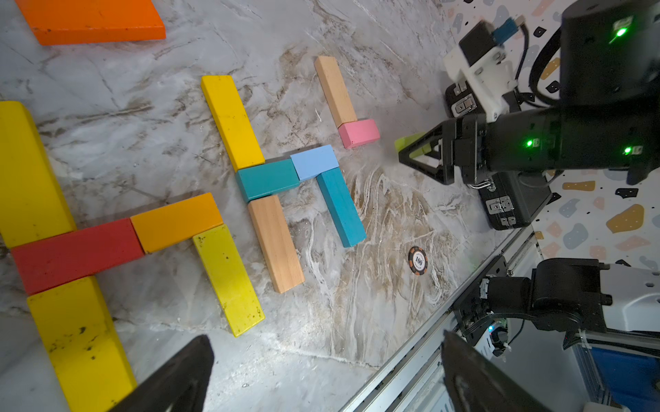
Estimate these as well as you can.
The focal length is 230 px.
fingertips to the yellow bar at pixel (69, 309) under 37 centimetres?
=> Yes
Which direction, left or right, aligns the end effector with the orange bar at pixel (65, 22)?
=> Left
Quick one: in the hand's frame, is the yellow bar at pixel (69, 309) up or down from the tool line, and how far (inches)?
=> Down 1.2 inches
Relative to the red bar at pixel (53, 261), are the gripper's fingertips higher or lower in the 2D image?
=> Lower
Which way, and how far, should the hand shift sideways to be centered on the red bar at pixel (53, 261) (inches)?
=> Left 7.0 inches
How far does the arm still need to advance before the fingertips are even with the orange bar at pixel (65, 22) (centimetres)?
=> 16.1 centimetres
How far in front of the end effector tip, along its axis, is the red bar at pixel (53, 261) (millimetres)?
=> 60 millimetres
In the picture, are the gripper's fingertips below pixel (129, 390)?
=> No
